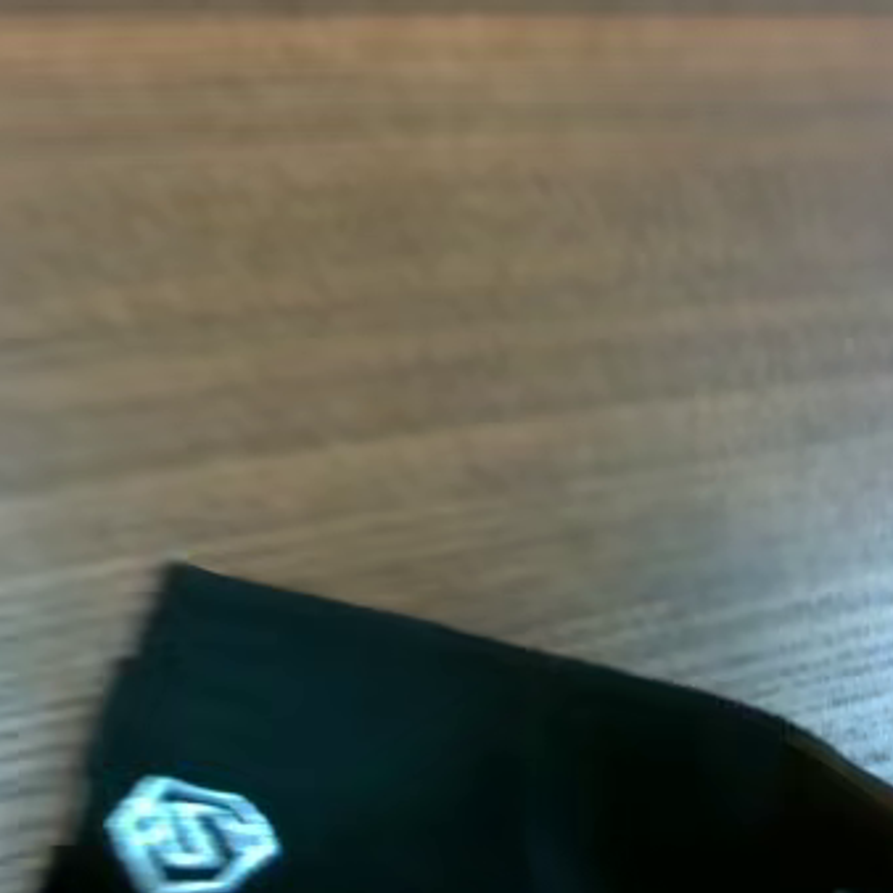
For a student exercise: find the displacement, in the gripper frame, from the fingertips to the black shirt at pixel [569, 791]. Right by 1.4 inches, then down by 1.4 inches, then forward by 1.3 inches.
